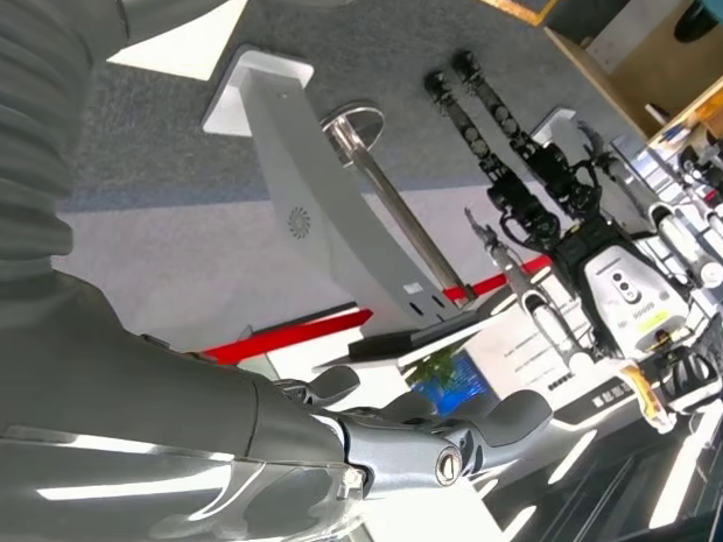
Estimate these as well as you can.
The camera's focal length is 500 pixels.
Input: Based on this photo, what's the distance between point (x=237, y=216) and point (x=234, y=120) in m? Reply in plain English.
Output: A string stretched from point (x=237, y=216) to point (x=234, y=120) would measure 0.62 m.
Input: What distance is point (x=172, y=237) from the camera at in m? Reply in plain English.
Output: Point (x=172, y=237) appears at a camera distance of 2.14 m.
Input: how far away is point (x=640, y=89) from point (x=166, y=47)
Give it in m. Reply in plain English.
Output: As the crow flies, point (x=166, y=47) to point (x=640, y=89) is 2.47 m.
Input: Determine whether point (x=427, y=51) is positioned at a distance of less than 4 m from the camera. Yes or no?
Output: yes
